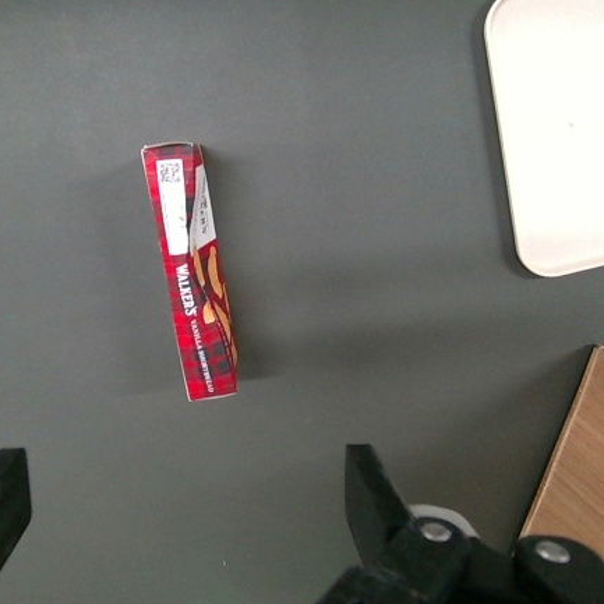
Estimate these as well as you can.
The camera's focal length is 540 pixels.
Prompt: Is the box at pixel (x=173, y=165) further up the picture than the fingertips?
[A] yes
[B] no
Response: A

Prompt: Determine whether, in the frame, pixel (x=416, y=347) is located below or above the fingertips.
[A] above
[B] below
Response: A

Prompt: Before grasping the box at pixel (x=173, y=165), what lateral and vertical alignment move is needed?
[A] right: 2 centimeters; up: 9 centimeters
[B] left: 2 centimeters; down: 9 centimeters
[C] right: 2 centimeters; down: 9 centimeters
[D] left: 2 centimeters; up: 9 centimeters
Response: D

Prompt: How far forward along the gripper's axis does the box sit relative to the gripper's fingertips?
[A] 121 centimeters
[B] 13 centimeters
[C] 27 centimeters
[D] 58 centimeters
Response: C

